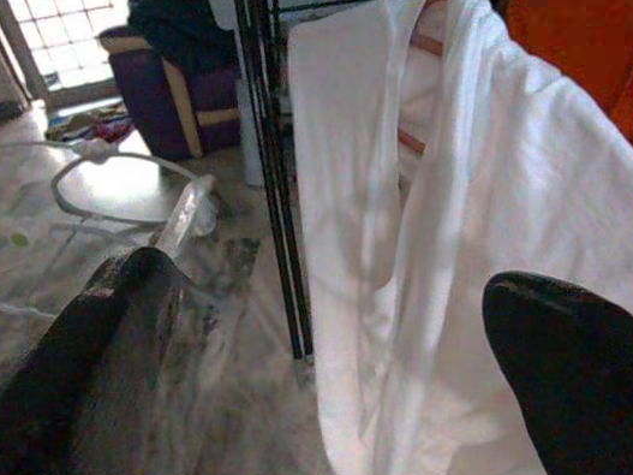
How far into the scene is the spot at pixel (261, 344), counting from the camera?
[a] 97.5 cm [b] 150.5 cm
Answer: a
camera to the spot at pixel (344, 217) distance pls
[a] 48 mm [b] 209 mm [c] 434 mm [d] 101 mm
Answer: c
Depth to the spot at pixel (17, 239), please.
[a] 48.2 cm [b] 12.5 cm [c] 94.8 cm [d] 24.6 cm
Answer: c
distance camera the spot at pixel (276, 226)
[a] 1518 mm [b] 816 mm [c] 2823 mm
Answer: b
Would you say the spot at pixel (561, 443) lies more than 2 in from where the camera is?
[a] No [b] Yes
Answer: b
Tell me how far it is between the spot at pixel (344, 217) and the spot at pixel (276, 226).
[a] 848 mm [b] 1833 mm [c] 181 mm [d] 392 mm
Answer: d
